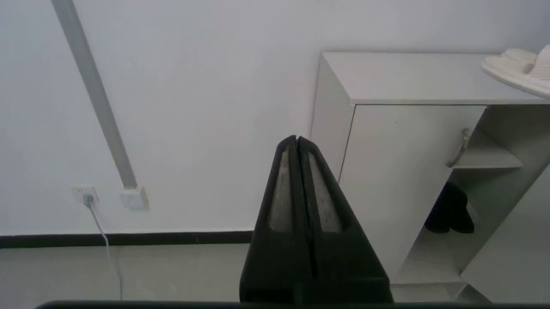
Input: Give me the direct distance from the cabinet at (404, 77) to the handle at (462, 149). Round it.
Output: ~18 cm
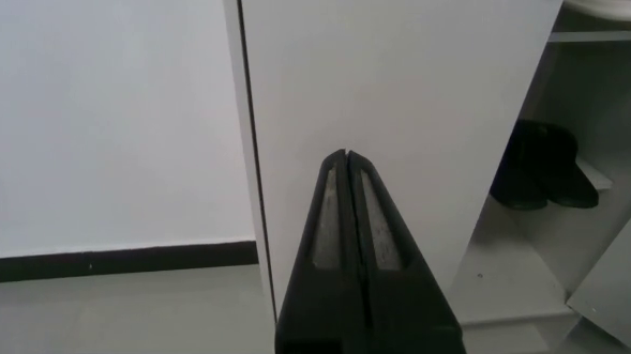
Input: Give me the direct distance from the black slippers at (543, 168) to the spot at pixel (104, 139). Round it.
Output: ~70 cm
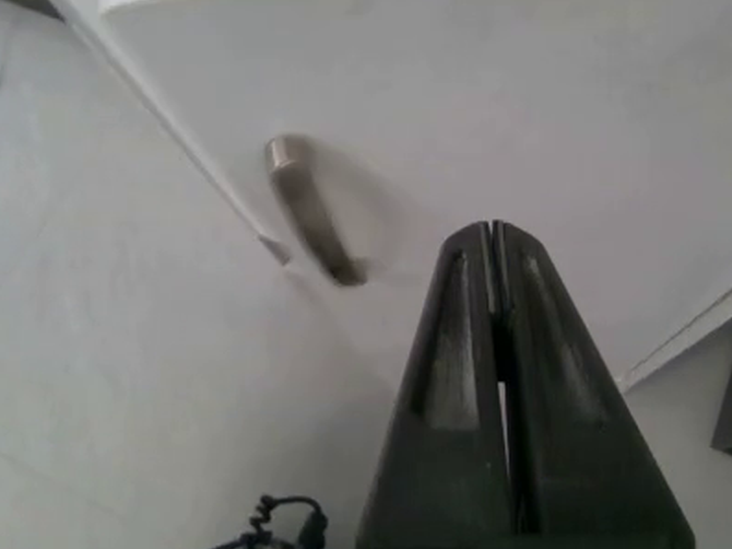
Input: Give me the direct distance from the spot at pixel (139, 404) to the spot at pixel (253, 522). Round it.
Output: ~28 cm
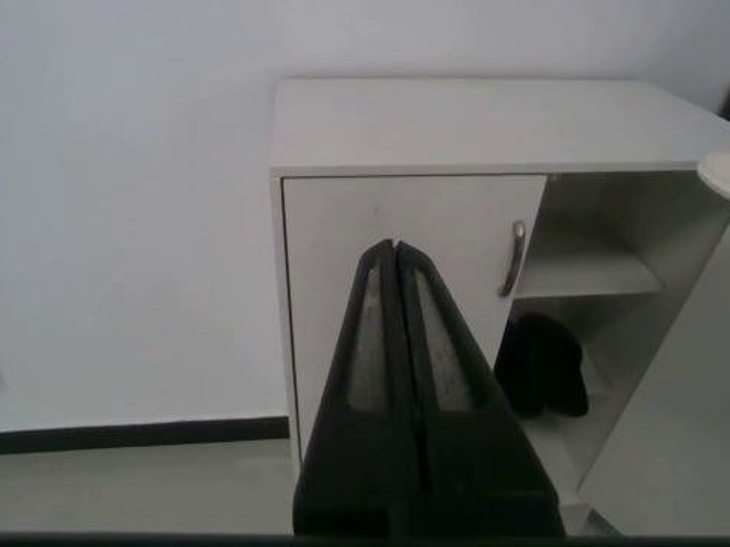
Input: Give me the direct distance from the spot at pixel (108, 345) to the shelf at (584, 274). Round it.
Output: ~82 cm
